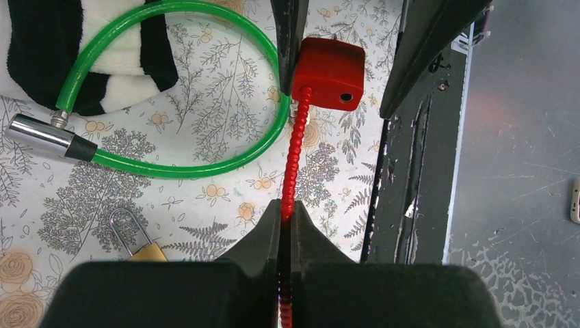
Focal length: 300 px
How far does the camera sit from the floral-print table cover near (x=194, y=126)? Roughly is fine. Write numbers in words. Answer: thirty-two centimetres
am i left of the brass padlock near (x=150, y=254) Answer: no
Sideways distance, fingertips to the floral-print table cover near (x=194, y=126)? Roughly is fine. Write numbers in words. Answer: left by ten centimetres
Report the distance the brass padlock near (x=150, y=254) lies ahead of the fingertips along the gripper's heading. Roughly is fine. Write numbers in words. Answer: four centimetres
